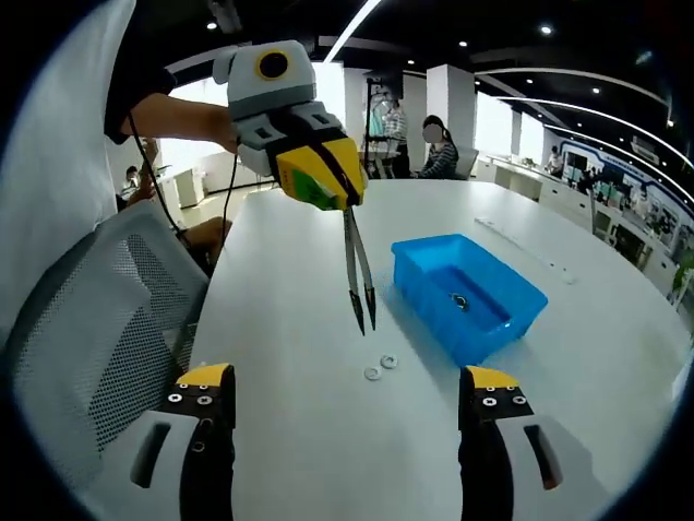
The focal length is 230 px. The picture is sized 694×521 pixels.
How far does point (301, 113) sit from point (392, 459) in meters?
0.268

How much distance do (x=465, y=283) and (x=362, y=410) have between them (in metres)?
0.218

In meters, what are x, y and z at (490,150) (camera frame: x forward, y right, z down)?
(4.075, 3.253, -2.537)

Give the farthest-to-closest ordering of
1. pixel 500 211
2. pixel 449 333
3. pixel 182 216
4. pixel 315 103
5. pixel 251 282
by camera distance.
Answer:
1. pixel 182 216
2. pixel 500 211
3. pixel 251 282
4. pixel 449 333
5. pixel 315 103

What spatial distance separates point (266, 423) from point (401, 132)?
2.511m

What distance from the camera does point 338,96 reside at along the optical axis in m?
3.534

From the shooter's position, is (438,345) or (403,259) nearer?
(438,345)

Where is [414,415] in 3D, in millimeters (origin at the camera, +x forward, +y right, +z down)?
(143, 52, 120)

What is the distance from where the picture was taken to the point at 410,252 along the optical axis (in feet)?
0.926

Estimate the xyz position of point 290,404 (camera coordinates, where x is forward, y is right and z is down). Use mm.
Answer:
(154, -45, 114)

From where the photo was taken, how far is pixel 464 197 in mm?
684

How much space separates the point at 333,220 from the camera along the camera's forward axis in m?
0.486

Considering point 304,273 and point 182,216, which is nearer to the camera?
point 304,273

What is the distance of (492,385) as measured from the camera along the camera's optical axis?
10.4 centimetres

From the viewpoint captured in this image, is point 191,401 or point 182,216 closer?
point 191,401

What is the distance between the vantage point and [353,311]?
0.250 meters

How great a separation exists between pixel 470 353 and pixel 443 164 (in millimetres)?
2119

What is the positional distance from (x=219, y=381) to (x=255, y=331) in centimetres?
11.1

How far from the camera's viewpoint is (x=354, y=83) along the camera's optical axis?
3463 millimetres

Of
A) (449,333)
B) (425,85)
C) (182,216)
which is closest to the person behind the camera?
(449,333)

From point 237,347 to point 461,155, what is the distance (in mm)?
2395

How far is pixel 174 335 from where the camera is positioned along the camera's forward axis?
205 millimetres

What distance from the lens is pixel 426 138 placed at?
1.908 m
